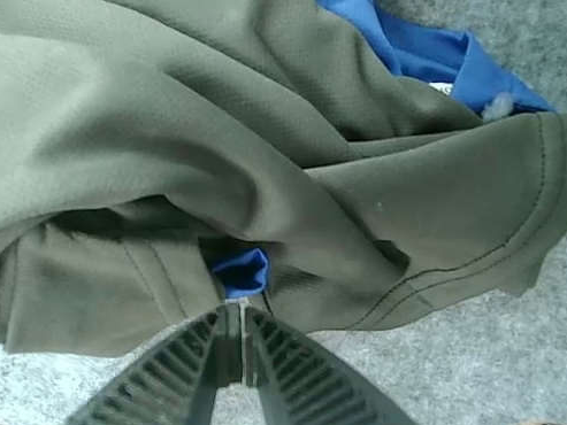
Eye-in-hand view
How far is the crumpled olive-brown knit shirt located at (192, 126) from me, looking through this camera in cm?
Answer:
approximately 13.1 cm
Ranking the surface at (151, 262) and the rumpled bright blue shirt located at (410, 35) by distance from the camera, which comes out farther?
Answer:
the rumpled bright blue shirt located at (410, 35)
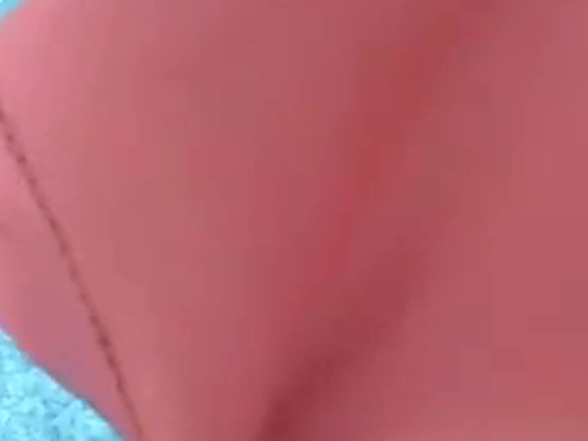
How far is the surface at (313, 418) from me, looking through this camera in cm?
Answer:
approximately 16.0 cm
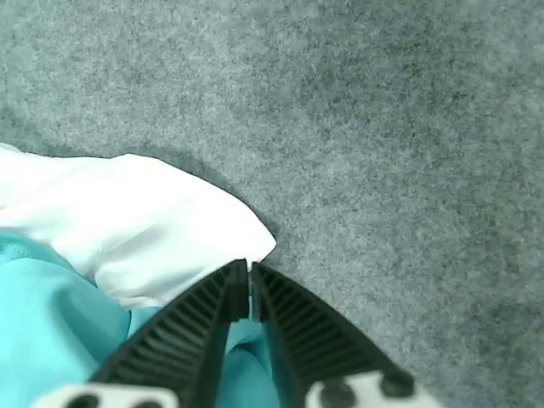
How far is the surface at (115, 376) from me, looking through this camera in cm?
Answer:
approximately 7.9 cm
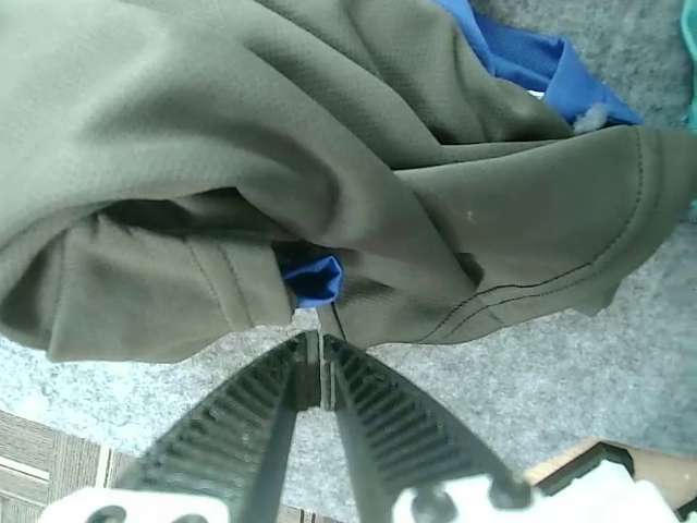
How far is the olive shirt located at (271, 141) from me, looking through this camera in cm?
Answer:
approximately 10.9 cm
